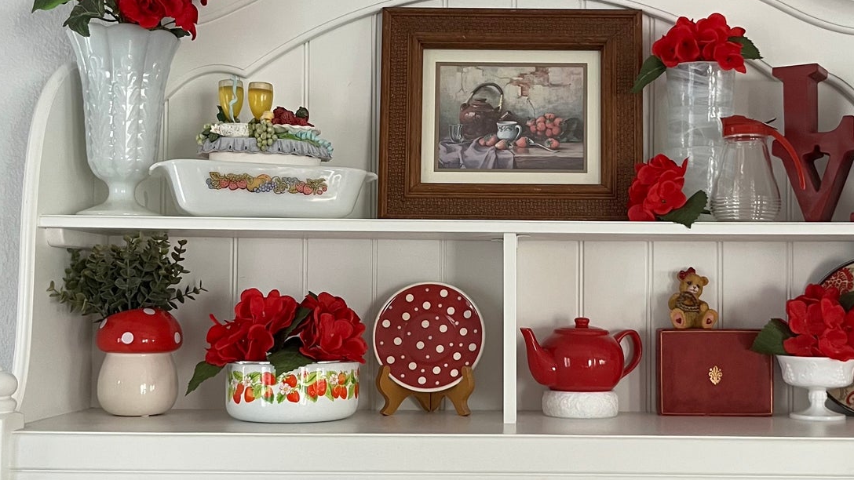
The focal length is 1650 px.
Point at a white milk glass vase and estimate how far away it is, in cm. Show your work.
Position in the image: (123, 107)
Edges: (121, 213), (123, 25)
Apparent span = √((123 − 121)² + (213 − 25)²) = 188 px
Actual span ≈ 22.3 cm
Distance from the camera = focal length × actual span ÷ apparent span = 1650 × 22.3 ÷ 188 = 195.7 cm
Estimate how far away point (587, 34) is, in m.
2.061
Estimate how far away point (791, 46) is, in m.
2.068
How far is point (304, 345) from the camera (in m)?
1.928
